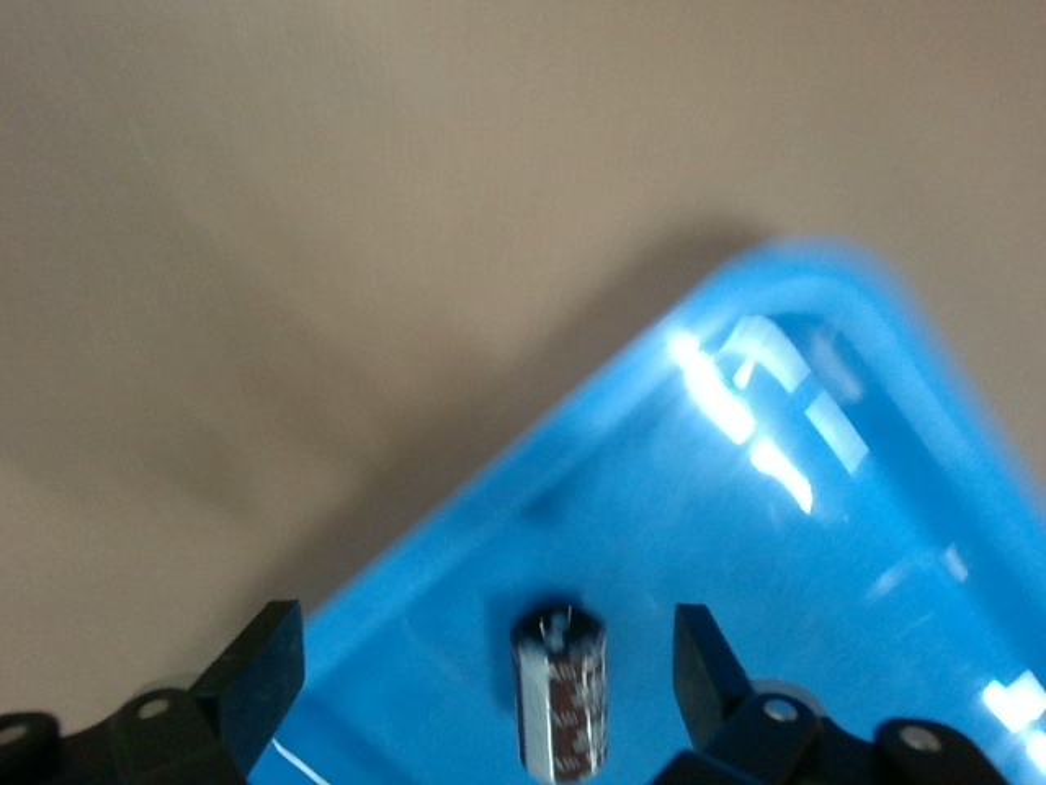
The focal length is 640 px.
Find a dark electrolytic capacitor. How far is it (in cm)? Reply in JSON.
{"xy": [561, 695], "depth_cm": 19.0}
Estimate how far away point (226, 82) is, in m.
0.17
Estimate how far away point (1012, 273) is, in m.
0.20
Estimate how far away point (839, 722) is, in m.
0.23
